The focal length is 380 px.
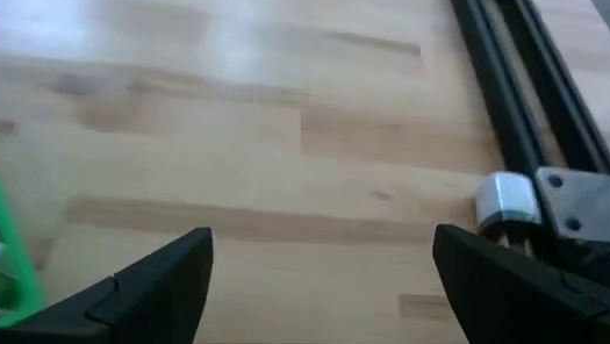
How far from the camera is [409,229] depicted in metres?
0.23

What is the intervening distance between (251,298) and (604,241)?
0.684 ft

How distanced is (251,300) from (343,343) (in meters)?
0.05

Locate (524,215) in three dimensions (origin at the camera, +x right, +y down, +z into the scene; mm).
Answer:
(128, 25, 221)

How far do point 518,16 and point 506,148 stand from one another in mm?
158

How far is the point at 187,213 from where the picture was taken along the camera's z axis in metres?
0.21

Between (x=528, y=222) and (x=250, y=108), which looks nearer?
(x=528, y=222)

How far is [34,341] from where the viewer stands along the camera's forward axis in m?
0.04

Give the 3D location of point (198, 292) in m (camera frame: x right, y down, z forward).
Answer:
(-0.026, 0.030, 0.092)

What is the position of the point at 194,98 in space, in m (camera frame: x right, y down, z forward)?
(-0.076, -0.050, 0.258)

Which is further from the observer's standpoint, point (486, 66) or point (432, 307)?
point (486, 66)

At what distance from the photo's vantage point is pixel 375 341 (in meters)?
0.20

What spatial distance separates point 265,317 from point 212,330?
0.089 feet

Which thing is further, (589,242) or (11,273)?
(589,242)

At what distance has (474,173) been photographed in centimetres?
26.8

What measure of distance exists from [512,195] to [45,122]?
0.29m

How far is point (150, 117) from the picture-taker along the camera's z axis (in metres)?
0.24

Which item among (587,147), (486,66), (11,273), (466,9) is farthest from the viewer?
(466,9)

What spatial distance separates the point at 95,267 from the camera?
18.9cm

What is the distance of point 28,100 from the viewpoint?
0.23 metres

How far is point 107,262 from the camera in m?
0.19

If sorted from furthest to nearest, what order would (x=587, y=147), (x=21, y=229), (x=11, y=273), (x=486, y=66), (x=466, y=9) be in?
(x=466, y=9)
(x=486, y=66)
(x=587, y=147)
(x=21, y=229)
(x=11, y=273)

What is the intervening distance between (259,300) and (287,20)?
23.1cm
